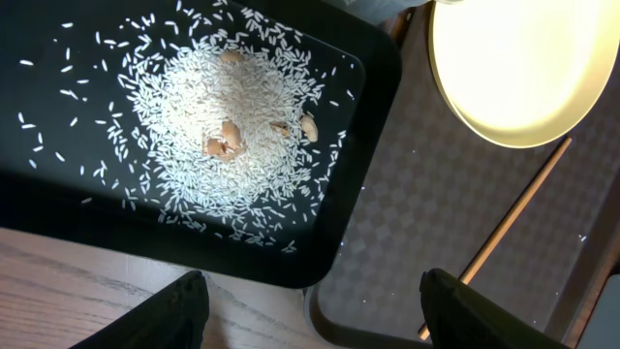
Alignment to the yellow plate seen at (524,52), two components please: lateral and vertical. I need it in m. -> right: 0.188 / up: 0.048
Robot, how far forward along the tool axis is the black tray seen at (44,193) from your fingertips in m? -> 0.113
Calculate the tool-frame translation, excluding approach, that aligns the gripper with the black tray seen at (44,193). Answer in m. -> left: 0.182 / down: 0.032
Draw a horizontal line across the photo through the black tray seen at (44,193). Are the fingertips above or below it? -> below
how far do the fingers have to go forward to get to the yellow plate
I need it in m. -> 0.225
